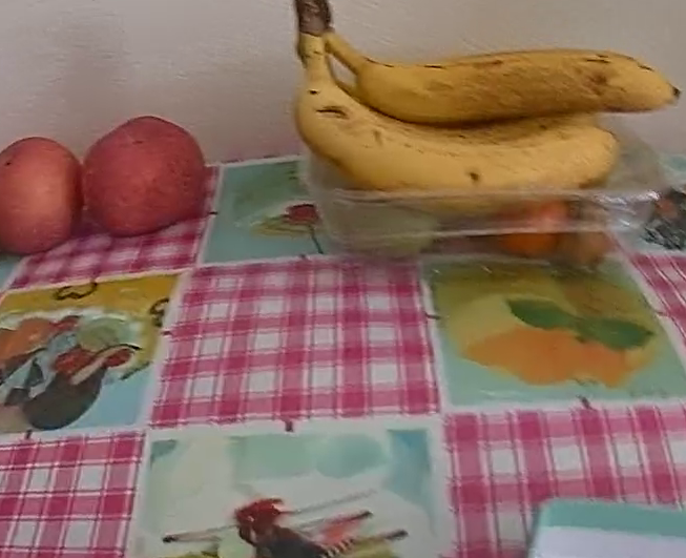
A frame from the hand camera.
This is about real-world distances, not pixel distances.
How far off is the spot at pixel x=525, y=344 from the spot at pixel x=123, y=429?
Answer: Approx. 183 mm
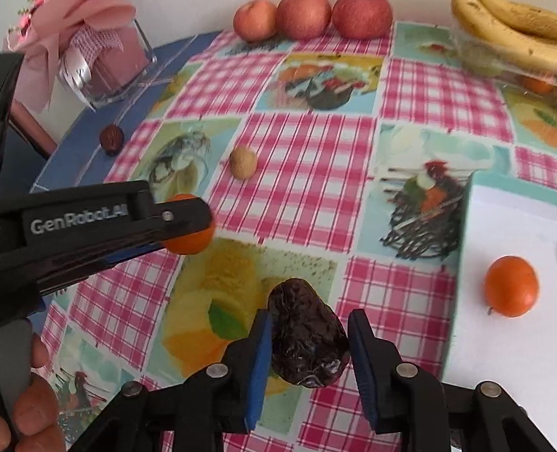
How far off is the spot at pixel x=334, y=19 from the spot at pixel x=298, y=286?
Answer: Approx. 340 mm
